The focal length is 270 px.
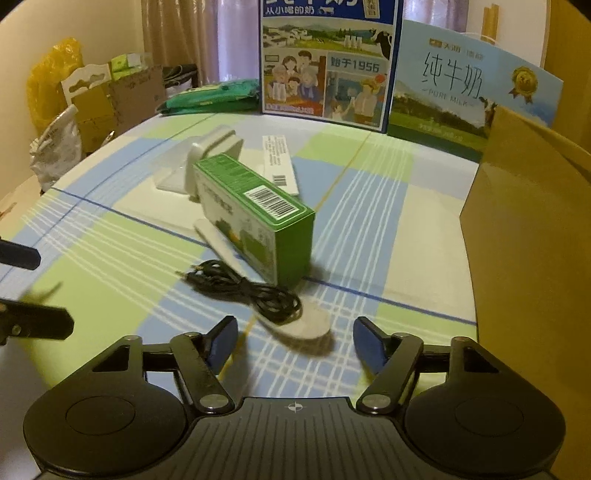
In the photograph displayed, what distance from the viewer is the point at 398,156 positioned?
1.144ft

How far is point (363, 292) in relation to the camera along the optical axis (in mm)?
191

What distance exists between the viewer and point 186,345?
83 millimetres

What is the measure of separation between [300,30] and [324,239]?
1.146ft

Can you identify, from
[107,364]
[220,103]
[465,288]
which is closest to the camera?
[107,364]

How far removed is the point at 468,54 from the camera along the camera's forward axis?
0.835 feet

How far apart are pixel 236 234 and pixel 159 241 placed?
0.082 metres

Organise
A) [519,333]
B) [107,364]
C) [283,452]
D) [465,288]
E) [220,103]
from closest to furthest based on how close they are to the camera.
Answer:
[283,452]
[107,364]
[519,333]
[465,288]
[220,103]

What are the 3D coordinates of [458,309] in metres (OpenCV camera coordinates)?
(0.122, 0.041, 0.178)

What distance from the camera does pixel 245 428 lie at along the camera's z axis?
47mm

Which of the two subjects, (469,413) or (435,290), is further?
(435,290)

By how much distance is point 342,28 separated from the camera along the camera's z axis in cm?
30.3

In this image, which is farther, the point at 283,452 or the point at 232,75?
the point at 232,75

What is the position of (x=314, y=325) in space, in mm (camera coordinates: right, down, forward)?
(11, 41, 160)

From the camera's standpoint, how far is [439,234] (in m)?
0.236

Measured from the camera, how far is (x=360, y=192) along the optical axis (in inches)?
10.97

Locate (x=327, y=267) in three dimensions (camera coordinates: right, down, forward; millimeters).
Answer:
(24, 9, 207)

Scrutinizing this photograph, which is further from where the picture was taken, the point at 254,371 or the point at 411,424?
the point at 254,371

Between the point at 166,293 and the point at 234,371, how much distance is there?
0.264 ft

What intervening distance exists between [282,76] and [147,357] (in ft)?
1.505

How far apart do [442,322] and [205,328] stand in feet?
0.534

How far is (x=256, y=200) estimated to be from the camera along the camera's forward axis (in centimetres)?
16.9

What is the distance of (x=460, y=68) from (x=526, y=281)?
0.345 m
